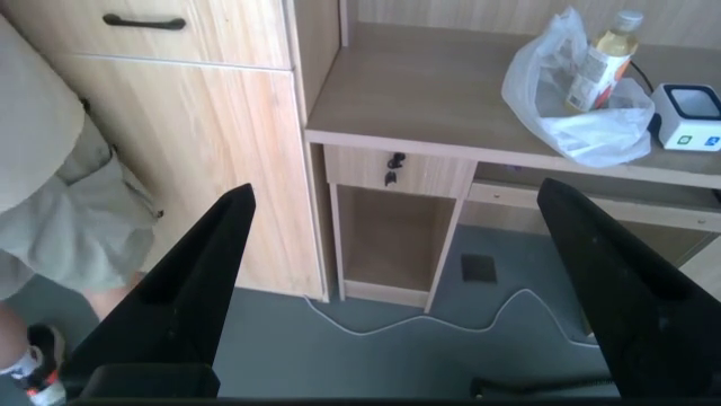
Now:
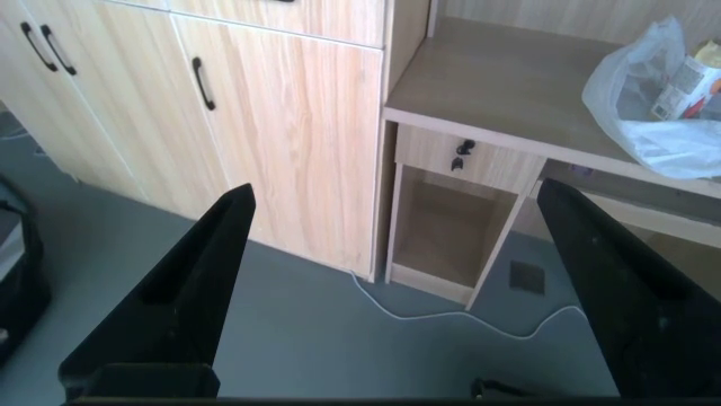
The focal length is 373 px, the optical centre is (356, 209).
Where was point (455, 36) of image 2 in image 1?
[371, 43]
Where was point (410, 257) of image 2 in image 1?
[361, 272]
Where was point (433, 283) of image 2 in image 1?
[388, 293]
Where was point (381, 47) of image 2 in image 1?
[290, 69]
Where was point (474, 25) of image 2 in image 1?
[389, 29]
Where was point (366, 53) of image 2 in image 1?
[275, 76]
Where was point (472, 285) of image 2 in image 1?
[427, 289]
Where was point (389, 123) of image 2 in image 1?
[313, 145]
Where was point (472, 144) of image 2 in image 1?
[402, 157]
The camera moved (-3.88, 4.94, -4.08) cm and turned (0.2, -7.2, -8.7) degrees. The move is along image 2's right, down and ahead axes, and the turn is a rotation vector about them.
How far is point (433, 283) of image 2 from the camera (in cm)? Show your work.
Same point in image 1: (388, 293)
Lens distortion: small
Without the rotation = (388, 293) rotated by (-0.2, 7.2, 8.7) degrees = (422, 303)
Disparity in y = 303 - 283 = 20 px
Pixels from centre = 303 - 209 = 94 px
Depth = (focal length * move down - pixels from centre * move ahead) / disparity = (373 * 4.94 - 94 * (-4.08)) / 20 = (1842.62 - (-383.52)) / 20 = 2226.14 / 20 = 111.3 cm
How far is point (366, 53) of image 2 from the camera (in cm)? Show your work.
Same point in image 1: (275, 76)
Lens distortion: small
Without the rotation = (275, 76) rotated by (-0.2, 7.2, 8.7) degrees = (343, 73)
Disparity in x = 343 - 366 = -23 px
Pixels from centre = 343 - 356 = -13 px
Depth = (focal length * move right - pixels from centre * move ahead) / disparity = (373 * (-3.88) - (-13) * (-4.08)) / (-23) = (-1447.24 - 53.04) / (-23) = -1500.28 / (-23) = 65.2 cm
